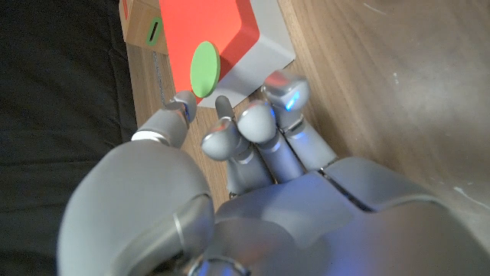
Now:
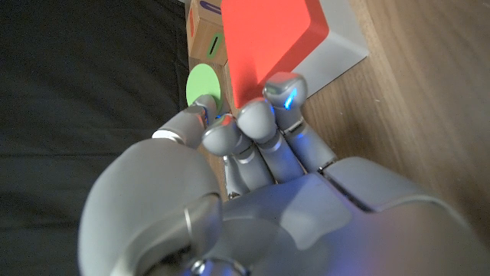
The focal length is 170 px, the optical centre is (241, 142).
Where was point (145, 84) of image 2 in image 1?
[69, 75]
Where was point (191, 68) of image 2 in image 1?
[129, 57]
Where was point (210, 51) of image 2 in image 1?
[150, 38]
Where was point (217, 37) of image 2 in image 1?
[156, 23]
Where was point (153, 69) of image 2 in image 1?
[79, 57]
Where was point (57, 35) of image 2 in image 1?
out of view
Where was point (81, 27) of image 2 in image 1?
out of view
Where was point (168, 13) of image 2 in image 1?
out of view
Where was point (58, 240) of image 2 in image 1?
out of view
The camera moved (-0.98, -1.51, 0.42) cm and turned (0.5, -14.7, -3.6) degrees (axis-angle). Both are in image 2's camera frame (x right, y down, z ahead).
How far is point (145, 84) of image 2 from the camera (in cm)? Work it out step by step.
Match in image 1: (69, 75)
Lens distortion: small, but non-square pixels can throw off triangulation
Depth by eye ~ 68.1 cm
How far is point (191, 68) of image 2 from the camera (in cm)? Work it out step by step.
Match in image 1: (129, 57)
Lens distortion: small, but non-square pixels can throw off triangulation
Depth by eye ~ 73.0 cm
